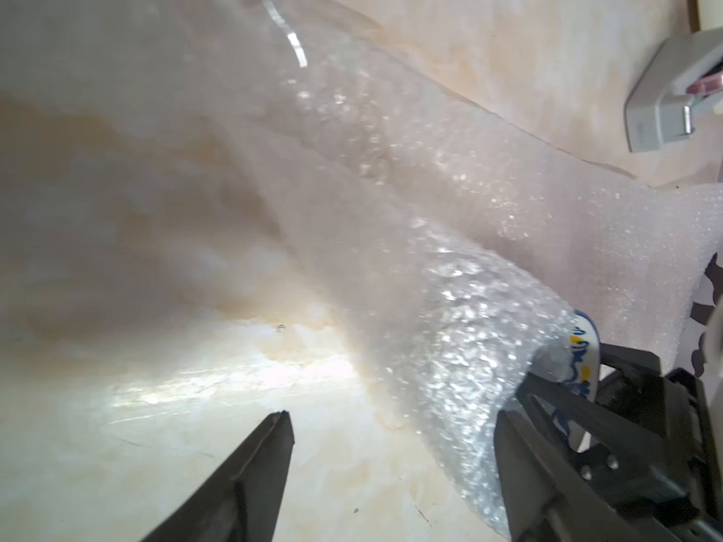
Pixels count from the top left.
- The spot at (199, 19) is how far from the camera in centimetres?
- 10.5 cm.
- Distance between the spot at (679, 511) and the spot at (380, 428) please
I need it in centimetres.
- 15.2 cm.
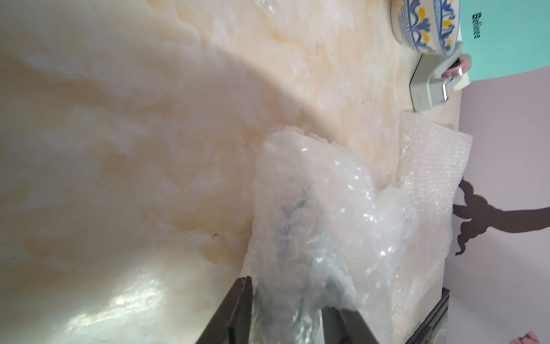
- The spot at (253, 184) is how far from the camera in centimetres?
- 14.9 cm.
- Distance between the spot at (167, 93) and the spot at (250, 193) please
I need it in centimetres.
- 7.3 cm.
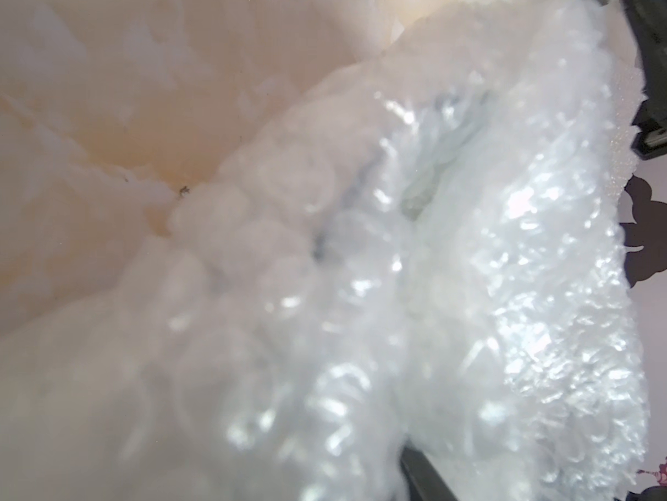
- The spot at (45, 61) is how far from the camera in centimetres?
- 6.4 cm.
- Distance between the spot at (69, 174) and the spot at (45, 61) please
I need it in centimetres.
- 2.1 cm.
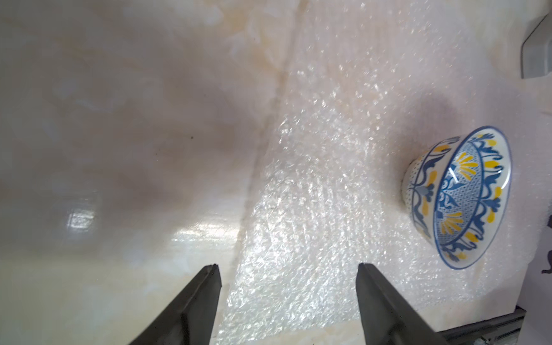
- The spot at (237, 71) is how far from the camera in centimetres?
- 12.6 cm.
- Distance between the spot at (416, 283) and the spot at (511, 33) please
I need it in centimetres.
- 32.4 cm.
